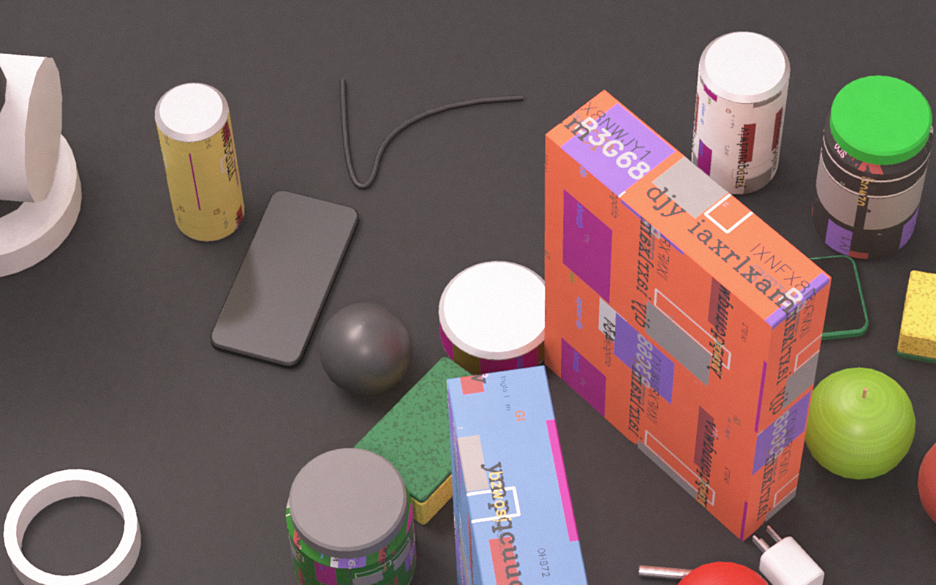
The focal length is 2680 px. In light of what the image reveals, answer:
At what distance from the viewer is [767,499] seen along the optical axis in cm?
184.9

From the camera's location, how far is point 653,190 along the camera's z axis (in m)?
1.694

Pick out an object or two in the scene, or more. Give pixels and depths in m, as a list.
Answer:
- phone (284, 279): 1.990 m

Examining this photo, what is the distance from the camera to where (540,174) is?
2.048m

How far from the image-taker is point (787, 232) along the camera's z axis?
79.28 inches

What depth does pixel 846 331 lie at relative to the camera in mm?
1955

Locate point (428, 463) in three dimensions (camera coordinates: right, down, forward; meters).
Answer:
(-0.028, 0.120, 1.867)

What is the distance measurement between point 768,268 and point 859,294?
1.079 feet

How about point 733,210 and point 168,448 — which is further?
point 168,448

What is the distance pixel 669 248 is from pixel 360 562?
303mm

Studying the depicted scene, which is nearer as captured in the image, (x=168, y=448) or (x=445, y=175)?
(x=168, y=448)

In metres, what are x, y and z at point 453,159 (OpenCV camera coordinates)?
(-0.011, -0.102, 2.058)

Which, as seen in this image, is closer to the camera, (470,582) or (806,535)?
(470,582)

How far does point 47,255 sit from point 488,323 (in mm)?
343

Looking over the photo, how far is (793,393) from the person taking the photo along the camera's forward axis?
68.69 inches

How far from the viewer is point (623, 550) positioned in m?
1.869

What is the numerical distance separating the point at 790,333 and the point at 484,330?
0.324m

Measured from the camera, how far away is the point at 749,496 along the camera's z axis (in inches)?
71.56
